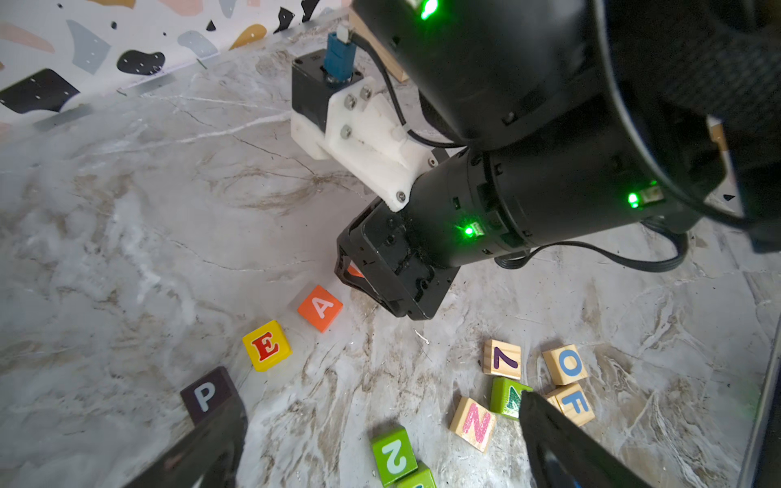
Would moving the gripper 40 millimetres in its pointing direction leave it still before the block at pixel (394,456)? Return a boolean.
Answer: true
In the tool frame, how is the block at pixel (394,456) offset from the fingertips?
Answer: right 7 millimetres; down 142 millimetres; forward 62 millimetres
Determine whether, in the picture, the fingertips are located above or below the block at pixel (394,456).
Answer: above
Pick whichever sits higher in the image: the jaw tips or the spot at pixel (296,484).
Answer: the jaw tips
